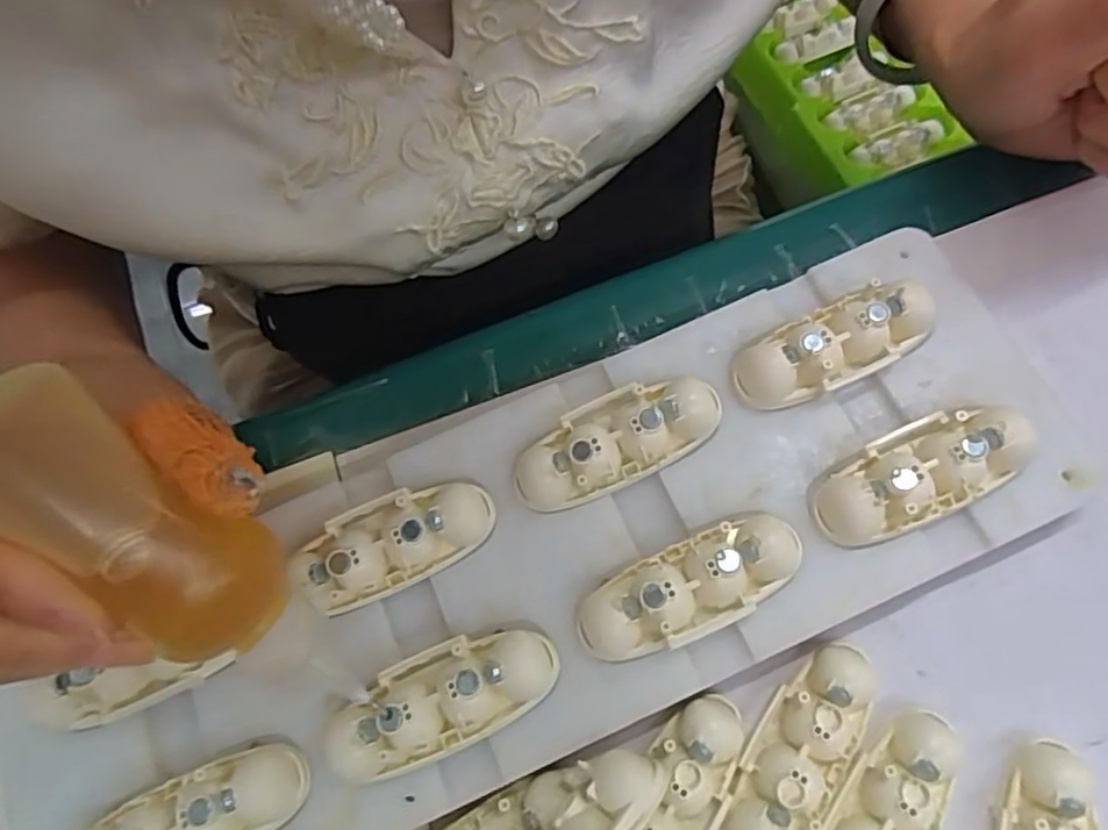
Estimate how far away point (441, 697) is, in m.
0.190
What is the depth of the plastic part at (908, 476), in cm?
20.7
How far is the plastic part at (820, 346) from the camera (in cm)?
22.2
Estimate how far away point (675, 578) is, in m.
0.192
